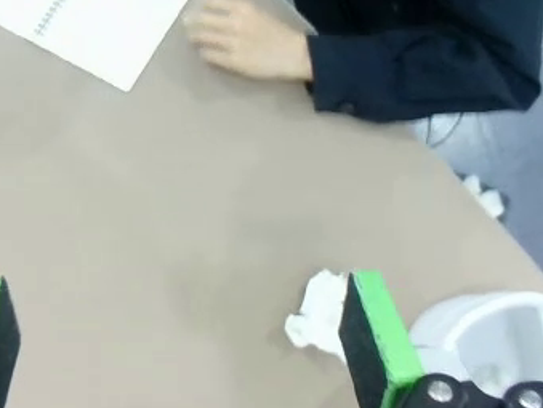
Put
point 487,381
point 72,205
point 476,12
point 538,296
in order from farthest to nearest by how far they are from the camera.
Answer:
point 72,205 > point 487,381 > point 476,12 > point 538,296

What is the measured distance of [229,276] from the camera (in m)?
0.604

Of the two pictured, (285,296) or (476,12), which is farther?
(285,296)

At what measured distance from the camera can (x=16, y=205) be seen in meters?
0.612

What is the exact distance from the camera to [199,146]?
0.624m

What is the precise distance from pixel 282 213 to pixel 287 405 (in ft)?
0.662

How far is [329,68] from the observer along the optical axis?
58.3cm

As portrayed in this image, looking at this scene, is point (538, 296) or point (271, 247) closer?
point (538, 296)

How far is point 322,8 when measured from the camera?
0.750 meters

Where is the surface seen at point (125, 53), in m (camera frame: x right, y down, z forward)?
(-0.166, -0.171, 0.638)

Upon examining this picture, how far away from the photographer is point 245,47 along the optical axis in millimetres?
587

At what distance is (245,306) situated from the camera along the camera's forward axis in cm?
59.9

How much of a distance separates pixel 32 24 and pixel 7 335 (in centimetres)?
62.0

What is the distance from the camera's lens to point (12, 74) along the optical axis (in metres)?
0.634

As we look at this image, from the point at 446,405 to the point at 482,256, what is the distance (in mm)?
553

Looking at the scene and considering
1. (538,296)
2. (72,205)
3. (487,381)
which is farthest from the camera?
(72,205)

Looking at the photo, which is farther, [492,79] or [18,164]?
[18,164]

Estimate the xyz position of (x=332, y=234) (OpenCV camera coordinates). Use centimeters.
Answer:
(6.4, 3.2, 61.1)

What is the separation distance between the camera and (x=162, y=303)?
599mm

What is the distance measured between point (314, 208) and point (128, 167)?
20.5 centimetres

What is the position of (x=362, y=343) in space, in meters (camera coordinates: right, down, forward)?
(0.020, 0.030, 0.122)

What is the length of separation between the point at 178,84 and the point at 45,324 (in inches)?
11.96

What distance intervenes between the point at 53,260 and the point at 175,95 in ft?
0.742
